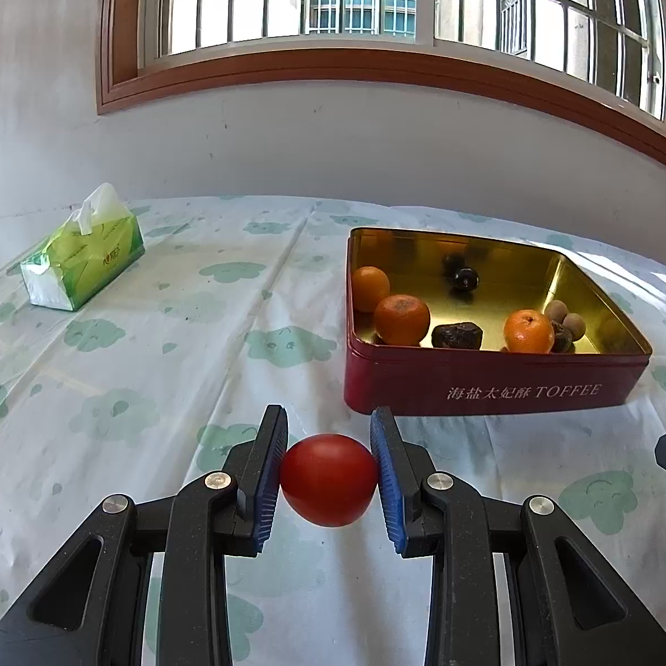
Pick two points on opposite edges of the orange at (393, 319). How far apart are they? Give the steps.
True span ≈ 4.1 cm
Edge pixels: (373, 319), (430, 321)
Span in the image = √((430 - 373)² + (321 - 319)²) = 57 px
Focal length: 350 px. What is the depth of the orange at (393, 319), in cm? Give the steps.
Distance from the camera = focal length × true span / span in the image = 350 × 4.1 / 57 = 25.2 cm
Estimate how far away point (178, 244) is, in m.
0.40
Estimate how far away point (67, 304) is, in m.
0.27
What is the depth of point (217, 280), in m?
0.33
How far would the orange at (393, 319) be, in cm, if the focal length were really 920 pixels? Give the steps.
Distance from the camera = focal length × true span / span in the image = 920 × 4.1 / 57 = 66.2 cm
